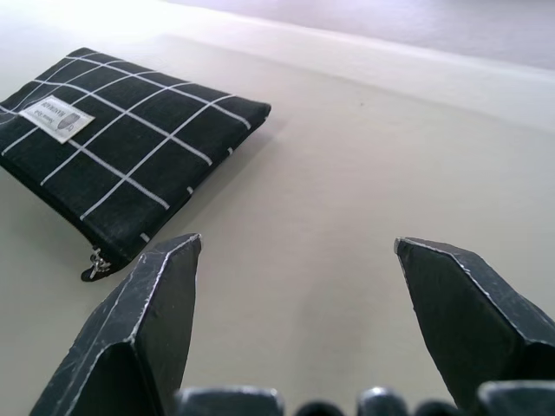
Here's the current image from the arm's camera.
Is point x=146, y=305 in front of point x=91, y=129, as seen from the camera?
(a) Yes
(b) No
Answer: a
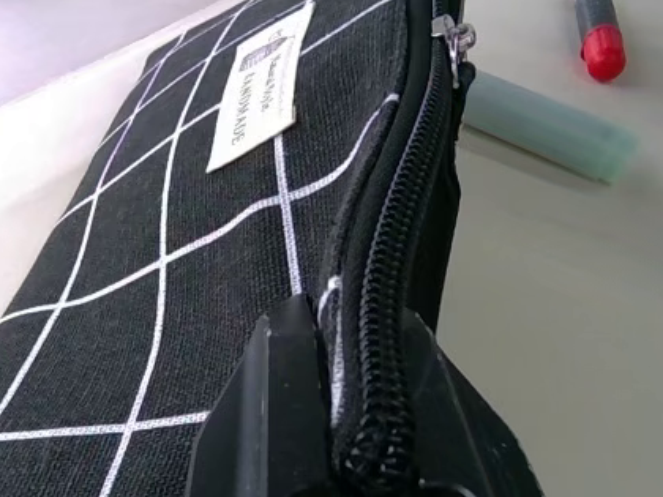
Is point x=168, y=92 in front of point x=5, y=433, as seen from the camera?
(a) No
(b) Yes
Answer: a
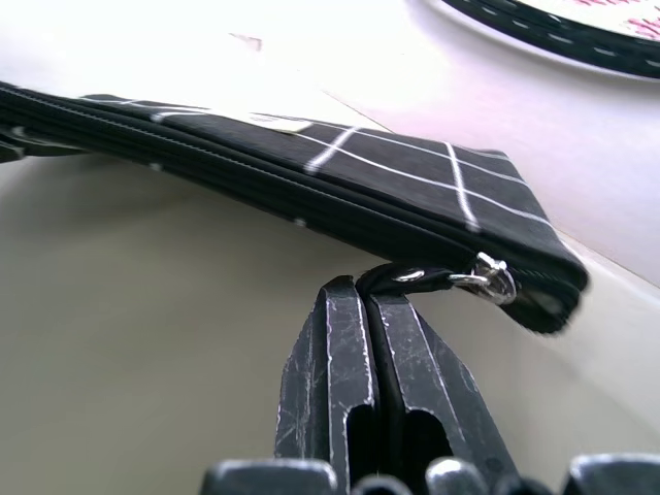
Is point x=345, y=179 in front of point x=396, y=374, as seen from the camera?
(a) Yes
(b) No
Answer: b
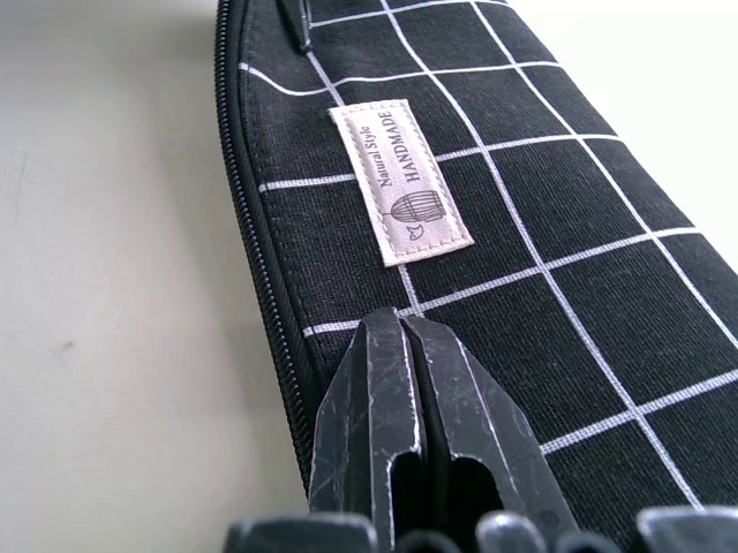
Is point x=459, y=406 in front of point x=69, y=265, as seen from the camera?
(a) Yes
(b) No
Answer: a
